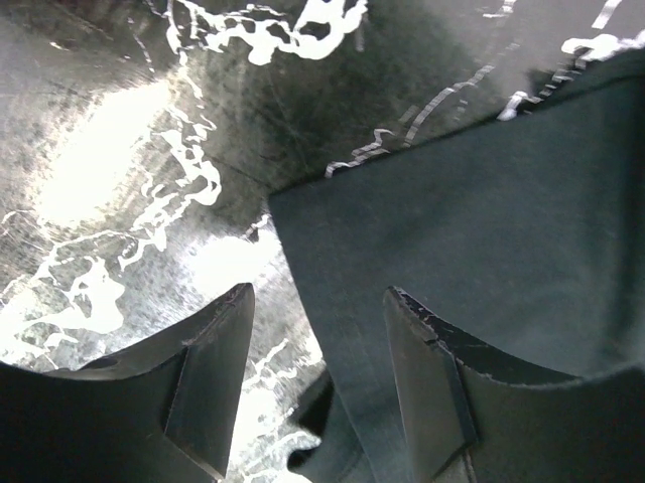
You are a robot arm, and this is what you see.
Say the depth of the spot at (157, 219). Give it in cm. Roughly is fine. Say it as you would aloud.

sixteen centimetres

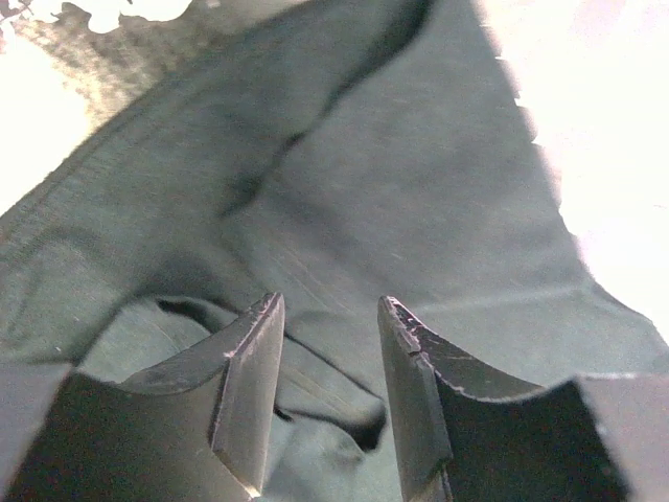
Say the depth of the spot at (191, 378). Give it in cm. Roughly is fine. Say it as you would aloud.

seven centimetres

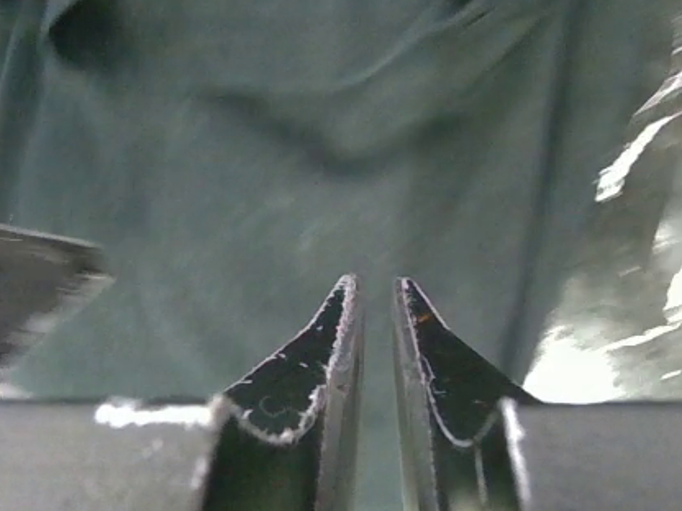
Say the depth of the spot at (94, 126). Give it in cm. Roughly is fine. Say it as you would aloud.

twenty-five centimetres

